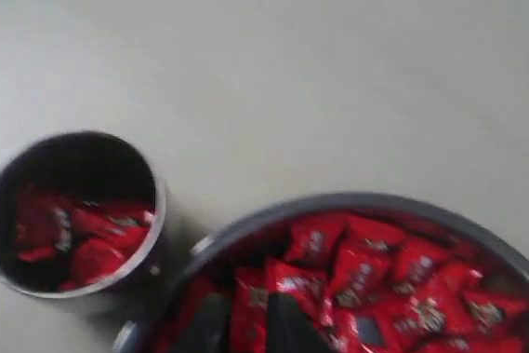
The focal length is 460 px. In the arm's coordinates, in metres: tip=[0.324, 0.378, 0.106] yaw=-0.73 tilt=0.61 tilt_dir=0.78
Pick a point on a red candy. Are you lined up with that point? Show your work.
Red candy: pixel (314, 233)
Going straight down, the gripper lands at: (236, 322)
Offset right in the picture ≈ 0.037 m
Offset up in the picture ≈ 0.043 m
Picture right, in the arm's axes = (cos(yaw), sin(yaw)) = (cos(-0.73), sin(-0.73)) = (0.745, -0.667)
Picture up, in the arm's axes = (-sin(yaw), cos(yaw)) = (0.667, 0.745)
Move = offset right × picture right + offset up × picture up = 0.037 × (0.745, -0.667) + 0.043 × (0.667, 0.745) = (0.056, 0.007) m
Goal = tip + move = (0.324, 0.378) + (0.056, 0.007) = (0.380, 0.385) m
Length of the move = √(0.056² + 0.007²) = 0.056 m
Lined up (within 0.02 m)? 0.056 ≥ 0.02, so no
